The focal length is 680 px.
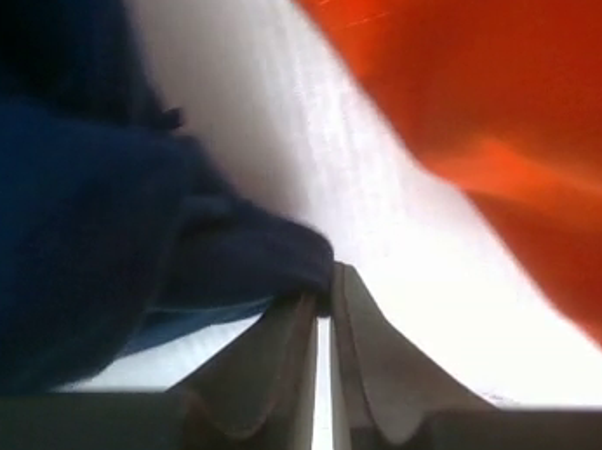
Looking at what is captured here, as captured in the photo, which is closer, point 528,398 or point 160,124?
point 160,124

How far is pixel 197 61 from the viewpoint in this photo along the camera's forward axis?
139mm

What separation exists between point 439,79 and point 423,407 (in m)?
0.069

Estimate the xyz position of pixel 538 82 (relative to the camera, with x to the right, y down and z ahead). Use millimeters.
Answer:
(37, -23, 102)

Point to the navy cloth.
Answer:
(235,251)

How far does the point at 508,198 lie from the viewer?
13.4cm

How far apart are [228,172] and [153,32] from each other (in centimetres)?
3.6

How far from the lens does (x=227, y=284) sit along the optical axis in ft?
0.465

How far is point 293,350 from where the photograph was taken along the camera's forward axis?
0.320ft

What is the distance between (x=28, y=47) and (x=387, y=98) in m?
0.074

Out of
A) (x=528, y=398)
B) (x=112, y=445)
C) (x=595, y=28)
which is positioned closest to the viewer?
(x=112, y=445)

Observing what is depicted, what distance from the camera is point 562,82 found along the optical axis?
3.86 inches

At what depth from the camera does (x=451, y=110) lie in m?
0.119

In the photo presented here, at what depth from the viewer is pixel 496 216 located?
142 millimetres

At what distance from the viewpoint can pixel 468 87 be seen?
0.115 meters

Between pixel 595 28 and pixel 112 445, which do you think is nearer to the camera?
pixel 112 445

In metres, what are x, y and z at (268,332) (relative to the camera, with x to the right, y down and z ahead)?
(-0.005, 0.016, 0.101)

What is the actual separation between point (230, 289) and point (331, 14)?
6.1 cm
